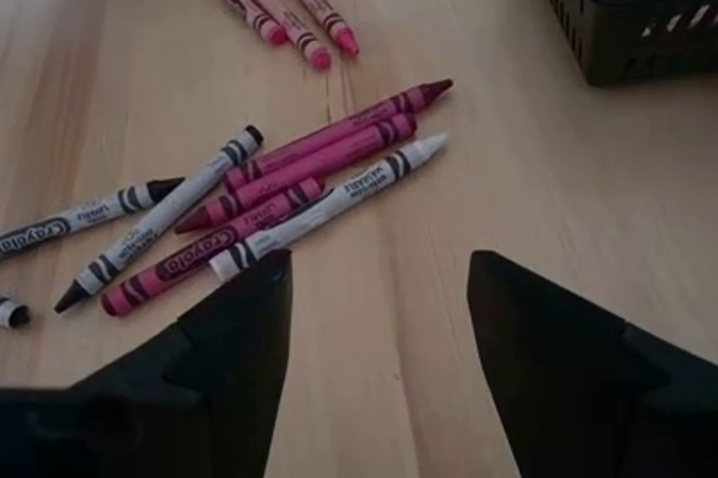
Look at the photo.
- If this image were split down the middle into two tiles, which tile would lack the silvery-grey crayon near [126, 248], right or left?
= right
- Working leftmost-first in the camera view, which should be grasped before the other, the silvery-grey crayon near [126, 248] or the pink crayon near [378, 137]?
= the silvery-grey crayon
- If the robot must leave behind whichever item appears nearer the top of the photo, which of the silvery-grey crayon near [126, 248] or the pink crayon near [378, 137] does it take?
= the silvery-grey crayon
